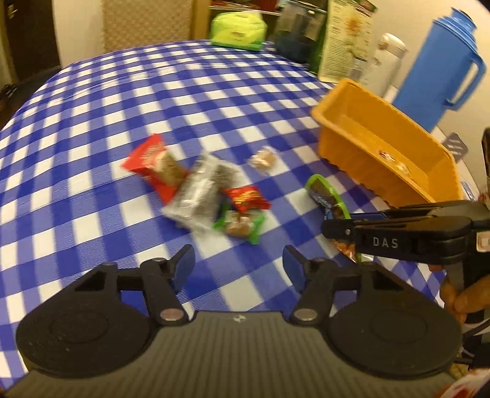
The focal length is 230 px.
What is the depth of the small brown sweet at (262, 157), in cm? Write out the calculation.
Real size ≈ 2.7 cm
Opposite edges: (257, 151), (272, 168)
Apparent size = √((272 - 257)² + (168 - 151)²) = 23 px
Depth = focal length × real size / apparent size = 230 × 2.7 / 23 = 27.0 cm
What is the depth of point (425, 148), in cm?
32.3
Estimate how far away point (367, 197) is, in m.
0.273
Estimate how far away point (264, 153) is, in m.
0.269
